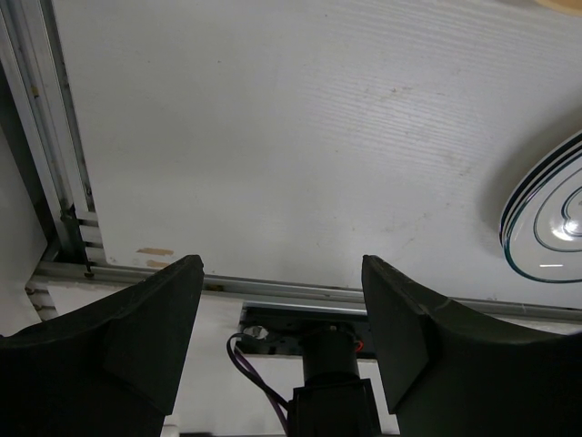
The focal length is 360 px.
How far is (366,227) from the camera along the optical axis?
1.029 ft

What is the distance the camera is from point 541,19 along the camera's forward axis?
0.660 feet

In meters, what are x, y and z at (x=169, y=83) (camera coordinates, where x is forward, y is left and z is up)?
(0.217, 0.076, 0.086)

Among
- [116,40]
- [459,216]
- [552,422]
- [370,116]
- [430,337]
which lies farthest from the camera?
[459,216]

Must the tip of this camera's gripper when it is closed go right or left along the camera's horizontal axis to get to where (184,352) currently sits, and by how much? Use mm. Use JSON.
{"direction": "left", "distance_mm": 33}

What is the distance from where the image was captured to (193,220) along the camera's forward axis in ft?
0.978

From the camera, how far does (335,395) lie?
331 mm

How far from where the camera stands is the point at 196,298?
144 millimetres

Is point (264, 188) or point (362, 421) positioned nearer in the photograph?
point (264, 188)

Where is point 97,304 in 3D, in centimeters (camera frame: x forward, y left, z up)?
(9.3, 5.2, -2.1)

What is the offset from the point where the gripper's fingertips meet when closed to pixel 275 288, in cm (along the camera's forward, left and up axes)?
(22.2, 1.3, -5.1)

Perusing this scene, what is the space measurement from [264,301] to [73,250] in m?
0.209

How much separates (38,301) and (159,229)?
17.8 cm

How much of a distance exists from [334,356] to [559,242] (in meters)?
0.242

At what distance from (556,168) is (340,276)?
0.657 feet

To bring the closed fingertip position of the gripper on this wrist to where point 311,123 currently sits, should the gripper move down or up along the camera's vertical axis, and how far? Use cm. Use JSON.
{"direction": "up", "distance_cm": 8.4}

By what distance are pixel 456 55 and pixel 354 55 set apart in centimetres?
6.3

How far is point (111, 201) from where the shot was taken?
0.280 meters

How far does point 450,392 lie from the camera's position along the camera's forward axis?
0.215 ft

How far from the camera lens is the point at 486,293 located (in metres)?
0.398

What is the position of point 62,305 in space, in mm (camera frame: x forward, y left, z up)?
(366, 240, -85)

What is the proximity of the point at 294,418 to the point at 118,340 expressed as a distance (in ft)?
0.958

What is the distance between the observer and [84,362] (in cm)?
6.7

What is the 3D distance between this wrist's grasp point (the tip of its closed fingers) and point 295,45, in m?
0.132

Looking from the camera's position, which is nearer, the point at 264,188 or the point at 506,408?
the point at 506,408

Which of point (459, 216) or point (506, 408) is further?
point (459, 216)

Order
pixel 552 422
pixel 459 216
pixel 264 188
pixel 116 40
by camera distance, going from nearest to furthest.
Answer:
pixel 552 422, pixel 116 40, pixel 264 188, pixel 459 216
